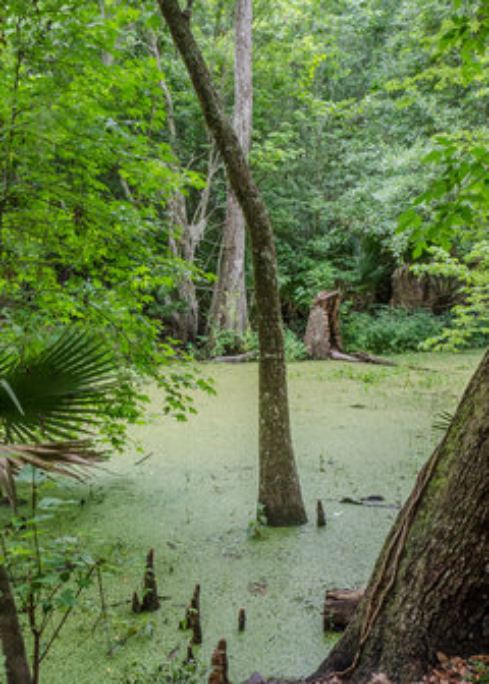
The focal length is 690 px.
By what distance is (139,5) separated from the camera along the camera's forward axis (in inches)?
137

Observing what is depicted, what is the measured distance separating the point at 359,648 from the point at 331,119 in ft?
36.8

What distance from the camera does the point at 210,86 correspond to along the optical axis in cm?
315

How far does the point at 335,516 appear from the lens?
3.69 metres

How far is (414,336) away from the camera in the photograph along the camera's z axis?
10289 millimetres

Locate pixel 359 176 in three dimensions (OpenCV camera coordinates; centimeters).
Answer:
(192, -278, 1142)

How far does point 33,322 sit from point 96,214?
858 millimetres

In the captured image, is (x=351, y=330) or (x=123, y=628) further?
(x=351, y=330)

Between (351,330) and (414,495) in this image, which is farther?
(351,330)

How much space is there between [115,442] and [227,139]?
156cm

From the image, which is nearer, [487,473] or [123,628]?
[487,473]

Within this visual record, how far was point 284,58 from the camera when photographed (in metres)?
10.6

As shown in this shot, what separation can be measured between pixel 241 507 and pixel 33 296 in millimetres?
1646

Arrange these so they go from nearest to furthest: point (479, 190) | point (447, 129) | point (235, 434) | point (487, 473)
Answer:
1. point (487, 473)
2. point (479, 190)
3. point (235, 434)
4. point (447, 129)

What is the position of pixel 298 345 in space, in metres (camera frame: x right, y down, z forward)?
(0.80, 0.04, 10.21)

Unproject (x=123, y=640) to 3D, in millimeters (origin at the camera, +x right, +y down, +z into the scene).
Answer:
(-454, 1117, 2575)

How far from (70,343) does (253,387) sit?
425 cm

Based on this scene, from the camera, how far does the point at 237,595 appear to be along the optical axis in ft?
9.46

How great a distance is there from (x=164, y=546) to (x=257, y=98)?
30.3 feet

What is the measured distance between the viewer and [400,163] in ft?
30.5

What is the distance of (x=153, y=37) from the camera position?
8933 mm

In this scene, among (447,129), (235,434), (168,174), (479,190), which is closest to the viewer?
(479,190)

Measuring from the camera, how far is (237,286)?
10.0 metres
